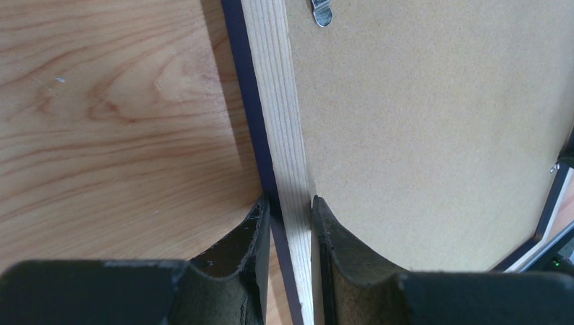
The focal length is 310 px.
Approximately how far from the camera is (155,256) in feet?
0.441

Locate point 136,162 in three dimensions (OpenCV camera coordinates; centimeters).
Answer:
(-5.5, 0.0, 11.6)

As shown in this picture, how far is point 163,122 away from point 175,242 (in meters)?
0.054

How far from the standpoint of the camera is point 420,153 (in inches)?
7.53

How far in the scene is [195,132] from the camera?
12.3 centimetres

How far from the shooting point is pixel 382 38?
14.5 cm

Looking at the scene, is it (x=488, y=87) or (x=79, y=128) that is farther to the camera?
(x=488, y=87)

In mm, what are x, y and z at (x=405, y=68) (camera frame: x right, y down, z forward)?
(61, -48, 160)

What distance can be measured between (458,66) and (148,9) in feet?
0.543

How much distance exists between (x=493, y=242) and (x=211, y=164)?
0.308m

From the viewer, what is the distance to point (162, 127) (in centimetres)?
11.6

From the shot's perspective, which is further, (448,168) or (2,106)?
(448,168)

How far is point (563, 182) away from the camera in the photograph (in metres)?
0.329

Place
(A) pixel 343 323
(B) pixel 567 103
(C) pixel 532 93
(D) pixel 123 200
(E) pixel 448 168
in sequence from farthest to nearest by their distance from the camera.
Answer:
(B) pixel 567 103
(C) pixel 532 93
(E) pixel 448 168
(D) pixel 123 200
(A) pixel 343 323

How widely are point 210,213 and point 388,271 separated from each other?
0.300 feet

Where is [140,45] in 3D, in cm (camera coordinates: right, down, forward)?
(-4.8, -3.8, 10.3)

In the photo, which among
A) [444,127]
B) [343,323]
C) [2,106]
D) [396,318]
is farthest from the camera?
[444,127]

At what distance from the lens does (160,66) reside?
108 millimetres

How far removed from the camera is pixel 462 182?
0.757ft

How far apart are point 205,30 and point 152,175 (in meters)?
0.057

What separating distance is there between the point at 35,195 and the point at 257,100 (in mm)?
82

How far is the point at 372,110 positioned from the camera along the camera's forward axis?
0.159m
